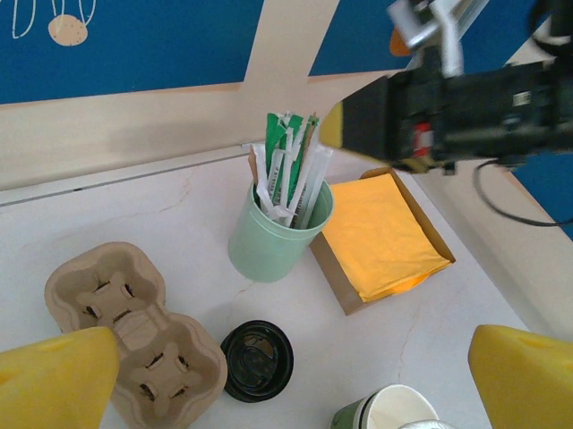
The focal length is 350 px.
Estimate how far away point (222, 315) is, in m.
0.476
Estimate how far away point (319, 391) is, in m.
0.460
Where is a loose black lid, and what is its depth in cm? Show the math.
Location: (257, 360)
Endpoints: (253, 320), (262, 401)
Size in the image = sqrt((262 - 253)^2 + (401 - 320)^2) = 81 px
True size: about 9.0 cm
Distance = focal length * true size / size in the image = 350 * 9.0 / 81 = 38.9 cm
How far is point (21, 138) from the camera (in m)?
0.443
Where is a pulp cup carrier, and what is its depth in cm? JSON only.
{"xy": [135, 332], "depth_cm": 35.9}
